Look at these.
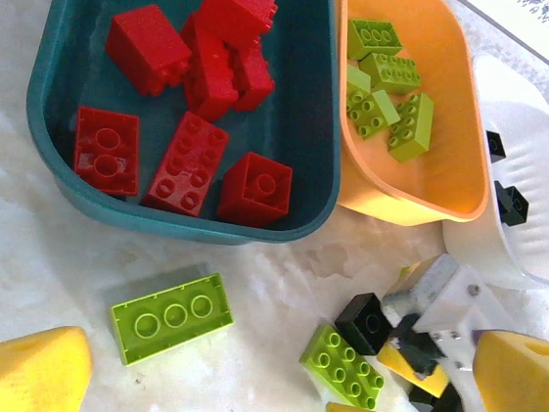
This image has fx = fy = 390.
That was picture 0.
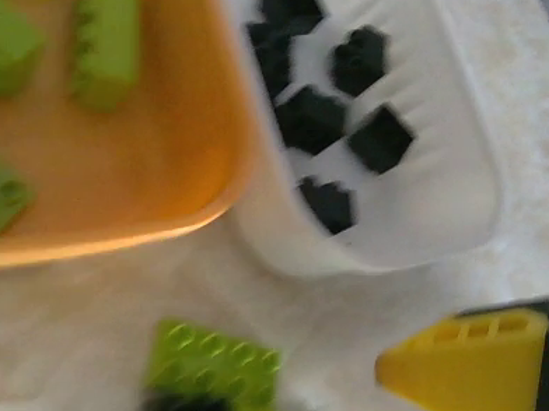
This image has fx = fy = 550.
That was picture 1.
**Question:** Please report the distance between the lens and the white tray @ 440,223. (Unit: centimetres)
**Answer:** 35 cm

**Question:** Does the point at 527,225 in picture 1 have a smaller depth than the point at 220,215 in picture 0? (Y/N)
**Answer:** N

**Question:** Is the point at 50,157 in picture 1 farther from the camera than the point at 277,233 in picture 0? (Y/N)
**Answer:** Y

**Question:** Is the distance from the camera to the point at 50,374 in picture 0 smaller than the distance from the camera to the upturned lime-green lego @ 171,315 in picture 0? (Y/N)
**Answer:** Y

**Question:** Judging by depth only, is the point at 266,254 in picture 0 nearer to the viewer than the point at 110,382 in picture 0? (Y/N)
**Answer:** N

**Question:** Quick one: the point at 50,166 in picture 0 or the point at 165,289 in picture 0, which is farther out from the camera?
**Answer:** the point at 165,289 in picture 0

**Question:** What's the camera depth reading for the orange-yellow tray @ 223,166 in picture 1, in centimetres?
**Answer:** 23 cm

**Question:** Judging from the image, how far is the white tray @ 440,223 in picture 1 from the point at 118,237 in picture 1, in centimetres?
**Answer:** 23 cm

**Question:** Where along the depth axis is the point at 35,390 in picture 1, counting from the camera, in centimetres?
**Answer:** 21 cm

